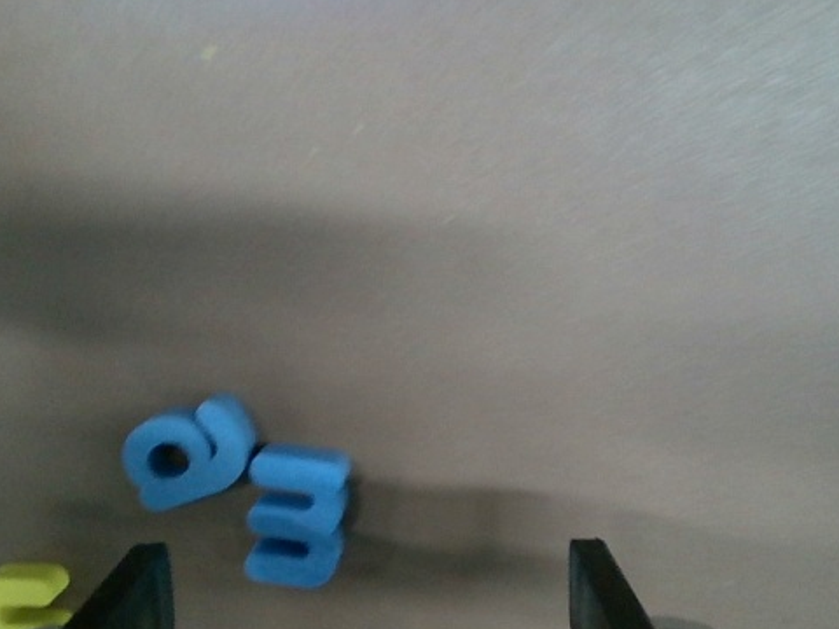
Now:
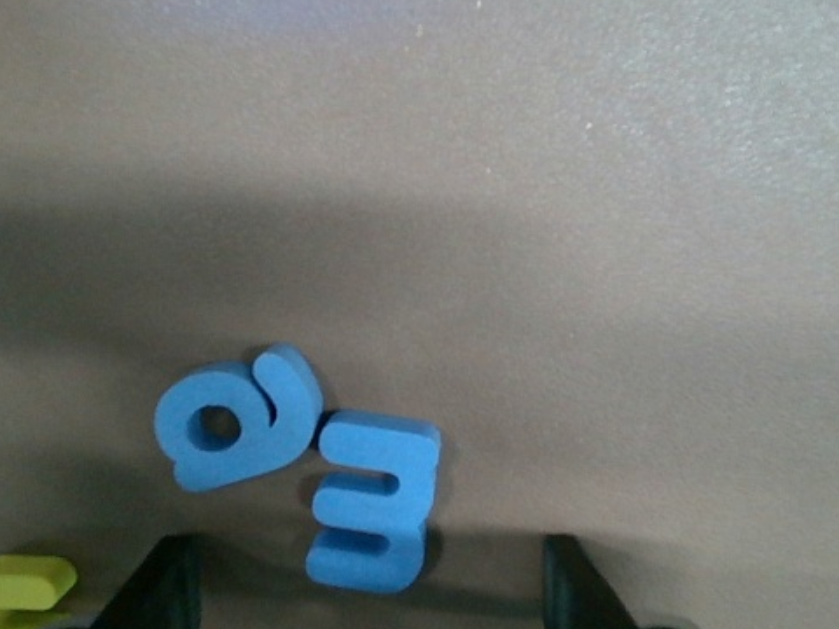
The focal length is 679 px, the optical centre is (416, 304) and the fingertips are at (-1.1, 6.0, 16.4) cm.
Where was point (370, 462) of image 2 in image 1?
[290, 486]
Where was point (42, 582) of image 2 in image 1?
[41, 584]
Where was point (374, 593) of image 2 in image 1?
[303, 586]
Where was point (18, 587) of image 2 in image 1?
[22, 589]
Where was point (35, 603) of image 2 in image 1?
[36, 601]
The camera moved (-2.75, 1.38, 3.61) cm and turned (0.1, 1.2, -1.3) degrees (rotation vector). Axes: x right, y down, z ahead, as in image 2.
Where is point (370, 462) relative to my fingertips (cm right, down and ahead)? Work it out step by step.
In image 1: (290, 486)
Lens distortion: small
With the camera's turn undone = (290, 486) rotated by (-0.1, -1.2, 1.3) degrees = (271, 485)
Shift in x = 271 − 370 = -99 px
Pixels from centre = 271 − 416 = -145 px
Depth = (focal length × move right − pixels from centre × move ahead) ÷ shift = (679 × (-2.75) − (-145) × 3.61) ÷ (-99) = (-1867.25 − (-523.45)) ÷ (-99) = -1343.8 ÷ (-99) = 13.6 cm
Right of the camera = (x − centre x) × depth ÷ focal length = (370 − 416) × 13.6 ÷ 679 = -0.9 cm
Down from the camera = (y − centre y) × depth ÷ focal length = (462 − 304) × 13.6 ÷ 679 = 3.2 cm
Offset = (right, down, depth) − fingertips = (-0.9, 3.2, 13.6) − (-1.1, 6.0, 16.4) = (0.2, -2.8, -2.8) cm
Would closing now pinch that exact spot? no
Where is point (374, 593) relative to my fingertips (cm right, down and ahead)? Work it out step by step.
In image 1: (303, 586)
Lens distortion: small
With the camera's turn undone = (303, 586) rotated by (-0.1, -1.2, 1.3) degrees = (282, 586)
Shift in x = 282 − 374 = -92 px
Pixels from centre = 282 − 416 = -134 px
Depth = (focal length × move right − pixels from centre × move ahead) ÷ shift = (679 × (-2.75) − (-134) × 3.61) ÷ (-92) = (-1867.25 − (-483.74)) ÷ (-92) = -1383.51 ÷ (-92) = 15.0 cm
Right of the camera = (x − centre x) × depth ÷ focal length = (374 − 416) × 15.0 ÷ 679 = -0.9 cm
Down from the camera = (y − centre y) × depth ÷ focal length = (593 − 304) × 15.0 ÷ 679 = 6.4 cm
Offset = (right, down, depth) − fingertips = (-0.9, 6.4, 15.0) − (-1.1, 6.0, 16.4) = (0.2, 0.4, -1.4) cm
Would closing now pinch that exact spot? yes
